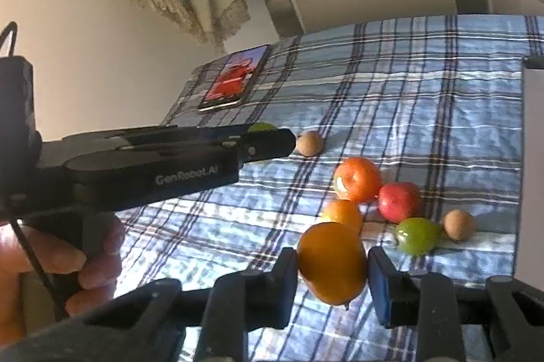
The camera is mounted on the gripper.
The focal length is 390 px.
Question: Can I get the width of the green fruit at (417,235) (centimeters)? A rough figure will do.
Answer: 3 centimeters.

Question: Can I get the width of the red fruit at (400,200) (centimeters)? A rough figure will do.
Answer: 3 centimeters.

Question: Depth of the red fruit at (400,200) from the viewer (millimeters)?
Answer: 273 millimeters.

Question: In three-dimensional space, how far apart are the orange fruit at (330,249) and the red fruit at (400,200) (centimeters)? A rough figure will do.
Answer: 16 centimeters.

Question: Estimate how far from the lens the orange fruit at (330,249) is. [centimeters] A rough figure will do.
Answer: 13 centimeters.

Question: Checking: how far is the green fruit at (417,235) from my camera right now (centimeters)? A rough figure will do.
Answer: 25 centimeters.

